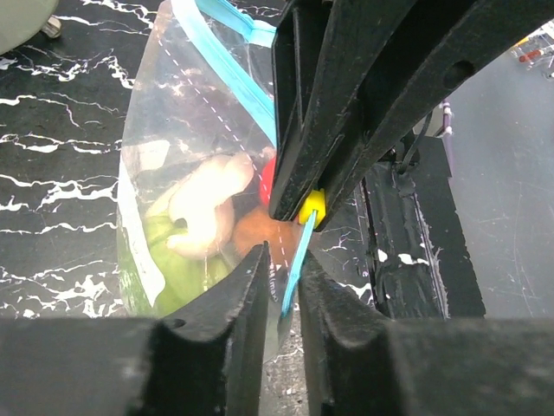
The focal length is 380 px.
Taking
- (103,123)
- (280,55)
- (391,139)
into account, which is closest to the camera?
(391,139)

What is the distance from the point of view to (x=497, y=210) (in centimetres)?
47.8

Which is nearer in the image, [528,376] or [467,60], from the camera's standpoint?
[528,376]

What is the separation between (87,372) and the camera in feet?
0.10

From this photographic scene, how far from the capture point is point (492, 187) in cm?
49.4

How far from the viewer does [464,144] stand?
1.708ft

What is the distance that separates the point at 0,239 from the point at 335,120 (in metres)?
0.35

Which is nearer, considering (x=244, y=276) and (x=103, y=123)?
(x=244, y=276)

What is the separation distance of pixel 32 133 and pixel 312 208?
0.38 metres

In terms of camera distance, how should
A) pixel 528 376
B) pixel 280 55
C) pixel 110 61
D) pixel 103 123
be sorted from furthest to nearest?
pixel 110 61 → pixel 103 123 → pixel 280 55 → pixel 528 376

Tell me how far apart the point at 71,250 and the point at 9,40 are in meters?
0.24

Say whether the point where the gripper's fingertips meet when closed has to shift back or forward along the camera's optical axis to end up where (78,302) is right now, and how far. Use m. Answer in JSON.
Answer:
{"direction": "forward", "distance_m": 0.178}

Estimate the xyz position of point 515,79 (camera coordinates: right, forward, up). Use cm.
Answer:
(40.5, 61.9, 21.8)

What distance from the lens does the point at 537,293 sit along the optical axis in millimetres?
432

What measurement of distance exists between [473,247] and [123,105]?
0.44m

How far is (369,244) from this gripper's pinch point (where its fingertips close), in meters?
0.28

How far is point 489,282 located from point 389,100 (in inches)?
15.44

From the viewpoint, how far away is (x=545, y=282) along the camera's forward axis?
0.44 meters

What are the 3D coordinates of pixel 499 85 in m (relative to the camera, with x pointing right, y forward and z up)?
(0.365, 0.602, 0.202)

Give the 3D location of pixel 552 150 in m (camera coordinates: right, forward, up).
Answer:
(0.423, 0.557, 0.088)

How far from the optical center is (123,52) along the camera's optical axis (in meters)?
0.47

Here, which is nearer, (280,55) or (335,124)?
(335,124)

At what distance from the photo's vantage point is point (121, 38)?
1.562 feet

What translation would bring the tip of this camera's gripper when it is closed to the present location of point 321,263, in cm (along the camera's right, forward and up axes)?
(4.5, 24.3, -3.8)

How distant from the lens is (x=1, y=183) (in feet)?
1.19

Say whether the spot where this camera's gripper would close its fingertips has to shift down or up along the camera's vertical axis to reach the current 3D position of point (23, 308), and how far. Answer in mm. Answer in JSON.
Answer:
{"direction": "down", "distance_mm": 65}

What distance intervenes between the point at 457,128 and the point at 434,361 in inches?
22.55
